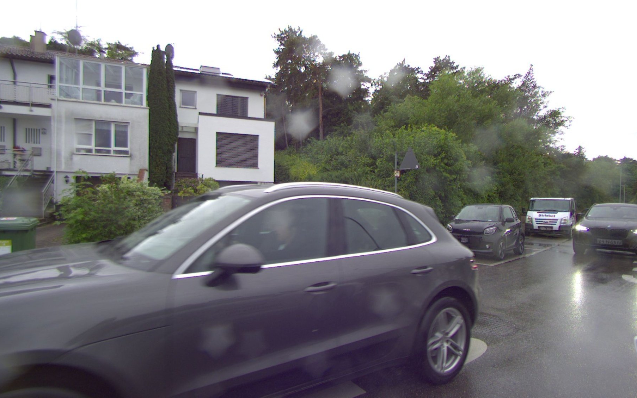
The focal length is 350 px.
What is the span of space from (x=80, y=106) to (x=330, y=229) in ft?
58.5

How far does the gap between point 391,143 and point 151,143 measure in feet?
38.4

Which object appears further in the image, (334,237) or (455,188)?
(455,188)

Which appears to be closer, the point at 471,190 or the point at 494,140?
the point at 471,190

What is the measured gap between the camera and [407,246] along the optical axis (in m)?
3.35

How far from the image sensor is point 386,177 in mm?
13999

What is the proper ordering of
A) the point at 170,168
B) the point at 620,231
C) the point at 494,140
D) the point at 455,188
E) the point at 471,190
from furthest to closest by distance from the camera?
the point at 494,140
the point at 170,168
the point at 471,190
the point at 455,188
the point at 620,231

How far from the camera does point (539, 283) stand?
56.3 feet

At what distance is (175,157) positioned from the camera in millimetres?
20497

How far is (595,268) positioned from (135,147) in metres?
19.2

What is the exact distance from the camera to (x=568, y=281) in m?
11.2

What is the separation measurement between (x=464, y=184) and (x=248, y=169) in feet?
36.2

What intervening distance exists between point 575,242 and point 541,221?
21.1 ft

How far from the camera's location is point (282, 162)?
2807cm

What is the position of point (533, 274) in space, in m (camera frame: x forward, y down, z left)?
(17.23, 3.58, -10.63)

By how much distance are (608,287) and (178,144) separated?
20634 millimetres

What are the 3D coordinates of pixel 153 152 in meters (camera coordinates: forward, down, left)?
(17.32, -2.24, 8.27)

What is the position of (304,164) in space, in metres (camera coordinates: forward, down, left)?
(20.96, -1.98, 0.86)

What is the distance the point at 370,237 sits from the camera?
2810mm

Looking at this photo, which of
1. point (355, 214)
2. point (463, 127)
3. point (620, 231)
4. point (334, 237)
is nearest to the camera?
point (355, 214)

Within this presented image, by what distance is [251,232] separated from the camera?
3.64 metres

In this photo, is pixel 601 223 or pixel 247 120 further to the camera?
pixel 247 120

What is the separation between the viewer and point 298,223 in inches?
90.7
